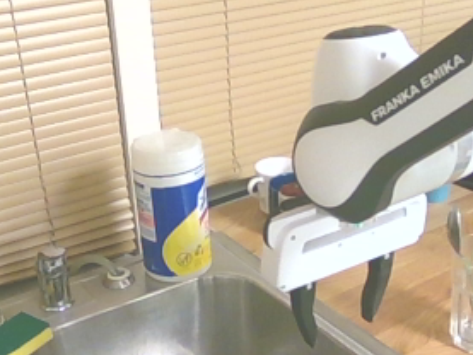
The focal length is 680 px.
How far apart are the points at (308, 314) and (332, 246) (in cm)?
8.6
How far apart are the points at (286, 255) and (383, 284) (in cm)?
16.4
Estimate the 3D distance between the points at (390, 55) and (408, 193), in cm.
13.3
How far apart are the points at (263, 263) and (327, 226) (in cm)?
7.5
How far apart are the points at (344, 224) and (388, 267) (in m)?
0.11
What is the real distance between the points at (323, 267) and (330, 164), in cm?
20.8
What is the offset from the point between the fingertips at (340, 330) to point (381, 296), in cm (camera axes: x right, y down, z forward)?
4.6, -4.1, -0.7
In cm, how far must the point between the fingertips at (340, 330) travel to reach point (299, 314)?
6.7
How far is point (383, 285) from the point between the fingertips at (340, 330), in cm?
7.1
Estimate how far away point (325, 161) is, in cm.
53.3
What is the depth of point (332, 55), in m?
0.62
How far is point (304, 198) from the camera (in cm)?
68.1
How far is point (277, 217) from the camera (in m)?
0.67
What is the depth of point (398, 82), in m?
0.48
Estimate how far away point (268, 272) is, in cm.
69.8
